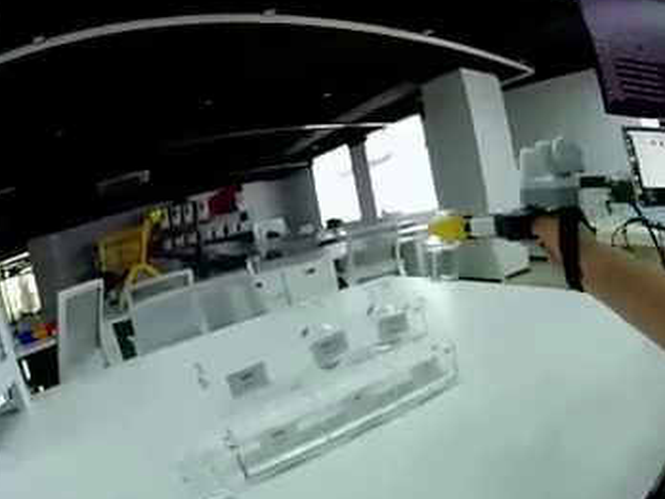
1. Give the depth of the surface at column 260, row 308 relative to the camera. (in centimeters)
Roughly 138.8 centimeters.
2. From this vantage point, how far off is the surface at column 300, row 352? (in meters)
Roughly 0.508 meters.
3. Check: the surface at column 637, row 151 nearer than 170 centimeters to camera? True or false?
True.
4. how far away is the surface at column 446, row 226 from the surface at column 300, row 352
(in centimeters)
Roughly 24.1 centimeters.
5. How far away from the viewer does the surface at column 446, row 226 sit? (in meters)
Roughly 0.459 meters.
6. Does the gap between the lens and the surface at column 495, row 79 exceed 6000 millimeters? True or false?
False.
